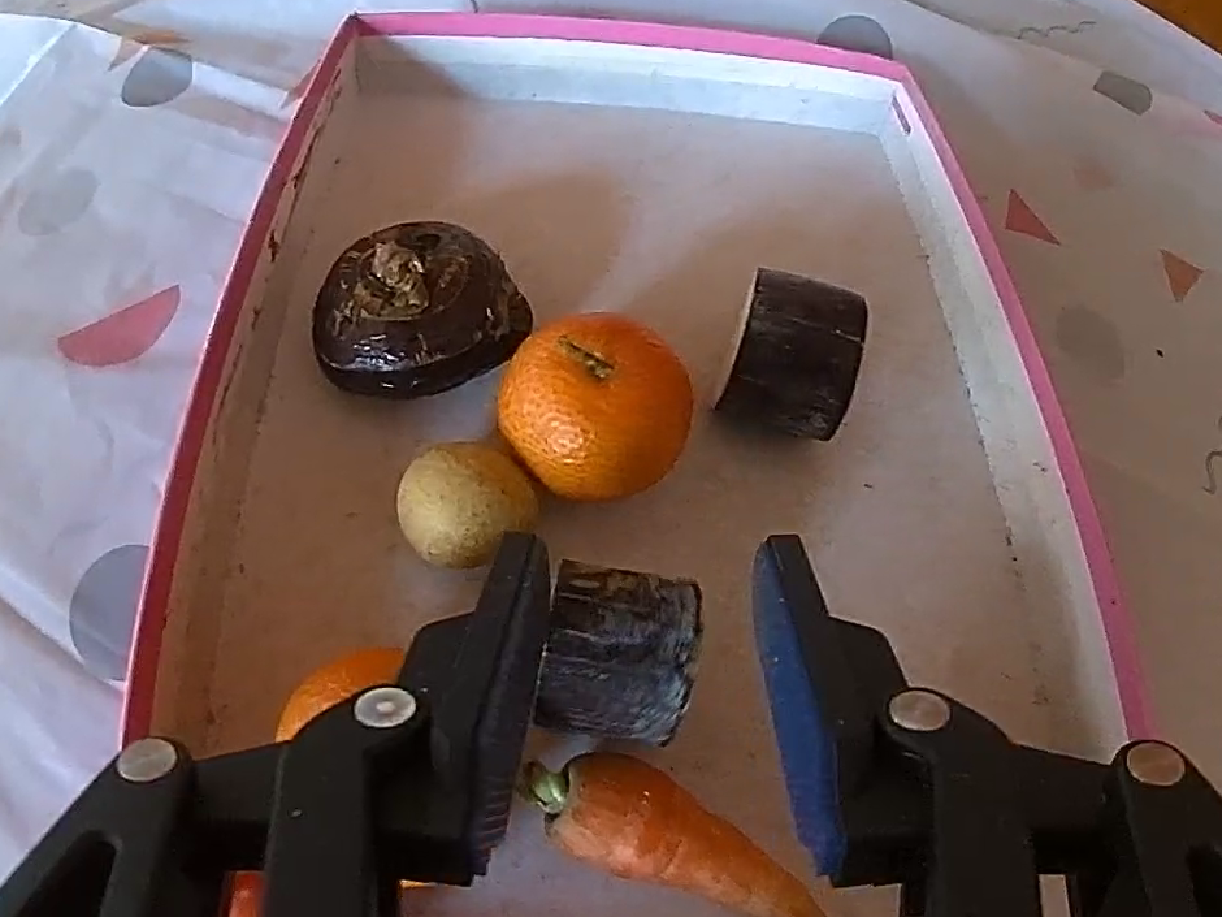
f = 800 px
<question>Is the dark brown fruit at (417, 305) narrow enough for the robot's fingers, which open to 80 mm?
(A) Yes (B) No</question>
<answer>A</answer>
<question>When the dark brown fruit at (417, 305) is moved to the carrot at (620, 816), does it go right or left in the photo?
(A) left (B) right</question>
<answer>B</answer>
<question>The carrot at (620, 816) is the goal: which vertical direction on screen gets the small yellow-green fruit at (460, 493) there?
(A) up (B) down</question>
<answer>B</answer>
